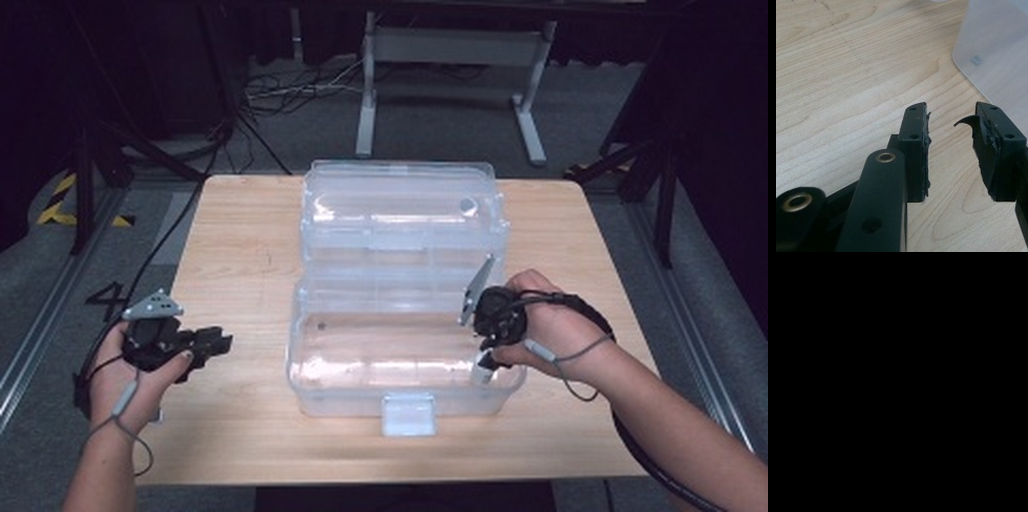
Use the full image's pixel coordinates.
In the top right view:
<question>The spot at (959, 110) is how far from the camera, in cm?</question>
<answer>20.7</answer>
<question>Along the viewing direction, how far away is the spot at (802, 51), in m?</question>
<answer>0.223</answer>
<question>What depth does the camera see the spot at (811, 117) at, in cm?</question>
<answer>19.2</answer>
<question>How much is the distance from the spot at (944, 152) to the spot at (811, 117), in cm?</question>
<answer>11.1</answer>
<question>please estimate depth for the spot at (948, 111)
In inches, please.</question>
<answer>8.1</answer>
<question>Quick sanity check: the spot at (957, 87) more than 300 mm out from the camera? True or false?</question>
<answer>False.</answer>
